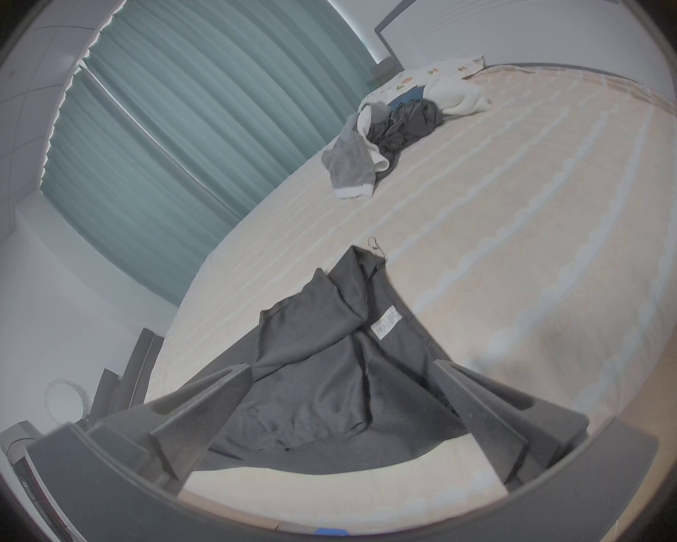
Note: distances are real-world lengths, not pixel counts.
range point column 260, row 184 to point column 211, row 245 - 0.82 meters.
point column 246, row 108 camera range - 1.11 meters.
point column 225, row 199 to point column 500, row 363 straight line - 1.92 meters.
